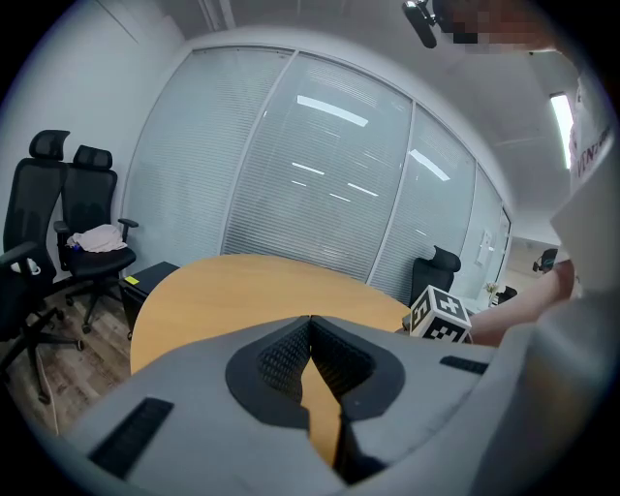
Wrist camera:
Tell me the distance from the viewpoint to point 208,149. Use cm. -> 76.4 cm.
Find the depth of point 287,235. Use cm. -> 93.4 cm.
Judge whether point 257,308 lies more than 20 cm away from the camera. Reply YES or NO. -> YES.
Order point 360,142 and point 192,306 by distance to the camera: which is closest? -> Point 192,306.
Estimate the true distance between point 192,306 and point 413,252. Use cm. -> 139.4 cm.
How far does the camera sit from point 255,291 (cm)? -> 43.8 cm.
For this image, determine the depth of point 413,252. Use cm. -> 107.1 cm.
